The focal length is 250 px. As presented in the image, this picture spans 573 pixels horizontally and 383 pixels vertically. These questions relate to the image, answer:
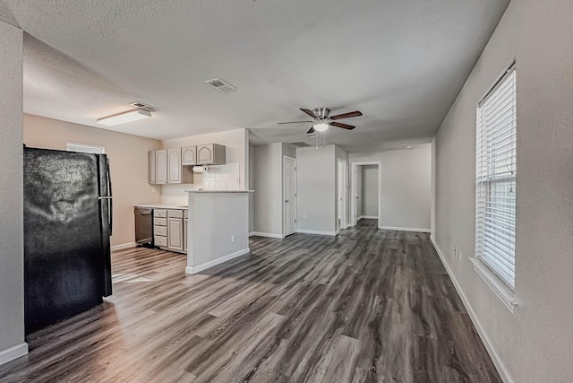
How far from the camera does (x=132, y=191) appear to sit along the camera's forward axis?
5.41 meters

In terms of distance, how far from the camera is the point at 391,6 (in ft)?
5.30

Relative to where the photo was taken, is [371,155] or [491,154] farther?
[371,155]

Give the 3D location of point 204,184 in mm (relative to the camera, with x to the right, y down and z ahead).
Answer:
(-1807, -158, 5559)

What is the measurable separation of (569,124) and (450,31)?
4.03ft

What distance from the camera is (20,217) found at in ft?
6.20

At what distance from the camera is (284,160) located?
6.47m

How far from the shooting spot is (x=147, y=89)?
2.95 meters

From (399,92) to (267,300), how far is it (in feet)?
9.46

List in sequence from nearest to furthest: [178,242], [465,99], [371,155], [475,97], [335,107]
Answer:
[475,97] < [465,99] < [335,107] < [178,242] < [371,155]

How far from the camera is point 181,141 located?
5.77m

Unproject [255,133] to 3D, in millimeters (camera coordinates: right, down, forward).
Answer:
(-643, -1212, 5246)

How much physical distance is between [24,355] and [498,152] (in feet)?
12.7

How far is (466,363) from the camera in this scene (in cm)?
179

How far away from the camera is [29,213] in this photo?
7.34 ft

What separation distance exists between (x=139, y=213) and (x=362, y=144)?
5561 mm

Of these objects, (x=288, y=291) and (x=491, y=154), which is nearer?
(x=491, y=154)

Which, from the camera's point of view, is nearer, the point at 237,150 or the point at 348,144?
the point at 237,150

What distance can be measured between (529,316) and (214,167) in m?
5.03

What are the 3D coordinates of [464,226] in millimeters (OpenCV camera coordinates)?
(1971, 387, 2795)

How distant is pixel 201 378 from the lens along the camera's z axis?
165cm

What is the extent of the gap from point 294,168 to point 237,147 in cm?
237

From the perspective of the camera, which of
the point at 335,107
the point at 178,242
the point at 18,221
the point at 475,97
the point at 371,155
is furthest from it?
the point at 371,155
